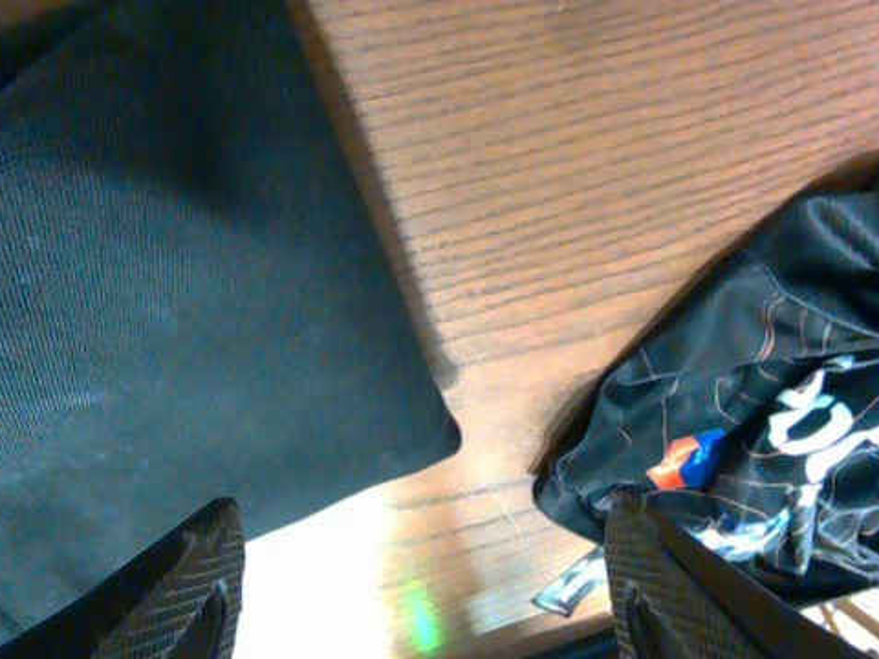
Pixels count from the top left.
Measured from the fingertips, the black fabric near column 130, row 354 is 4.0 inches away.
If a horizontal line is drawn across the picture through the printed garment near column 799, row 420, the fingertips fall below it.
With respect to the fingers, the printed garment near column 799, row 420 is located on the right.
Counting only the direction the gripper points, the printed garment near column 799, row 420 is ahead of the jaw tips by 5.3 inches.
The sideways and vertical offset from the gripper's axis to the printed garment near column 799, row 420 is 6.1 inches to the right and 2.6 inches down.
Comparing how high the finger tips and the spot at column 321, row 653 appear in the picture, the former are higher.
